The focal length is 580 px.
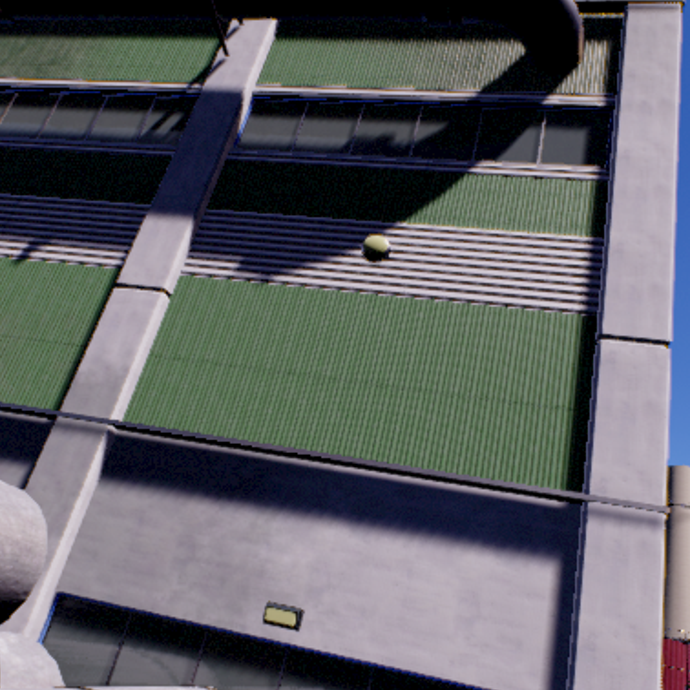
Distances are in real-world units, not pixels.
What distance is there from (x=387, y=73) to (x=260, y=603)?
1029 cm

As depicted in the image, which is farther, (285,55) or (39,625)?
(285,55)

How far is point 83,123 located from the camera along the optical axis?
13559 millimetres

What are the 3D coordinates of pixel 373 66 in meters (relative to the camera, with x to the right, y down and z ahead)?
(0.62, -5.44, 12.72)

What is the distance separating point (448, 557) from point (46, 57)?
14288 millimetres

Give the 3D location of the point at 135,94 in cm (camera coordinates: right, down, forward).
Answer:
(-439, -518, 1364)

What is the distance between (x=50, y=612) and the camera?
26.1ft

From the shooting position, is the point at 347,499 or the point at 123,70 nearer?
the point at 347,499

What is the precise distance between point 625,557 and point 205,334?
7.14 m

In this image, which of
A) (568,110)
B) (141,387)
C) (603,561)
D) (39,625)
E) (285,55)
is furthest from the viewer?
(285,55)

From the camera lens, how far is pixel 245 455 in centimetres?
866

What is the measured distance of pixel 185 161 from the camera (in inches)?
468

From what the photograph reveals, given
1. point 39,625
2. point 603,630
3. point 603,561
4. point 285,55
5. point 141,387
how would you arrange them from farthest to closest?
point 285,55, point 141,387, point 39,625, point 603,561, point 603,630

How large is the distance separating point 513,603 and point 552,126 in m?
8.53

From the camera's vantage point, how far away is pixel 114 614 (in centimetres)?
785

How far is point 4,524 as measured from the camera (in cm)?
685

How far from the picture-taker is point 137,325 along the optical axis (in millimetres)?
10014

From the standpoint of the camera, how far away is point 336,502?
26.3ft

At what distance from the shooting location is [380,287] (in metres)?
9.85

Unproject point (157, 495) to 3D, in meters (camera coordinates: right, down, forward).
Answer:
(-2.76, 2.27, 8.55)

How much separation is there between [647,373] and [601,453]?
1.41 m

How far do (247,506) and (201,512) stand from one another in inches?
26.9
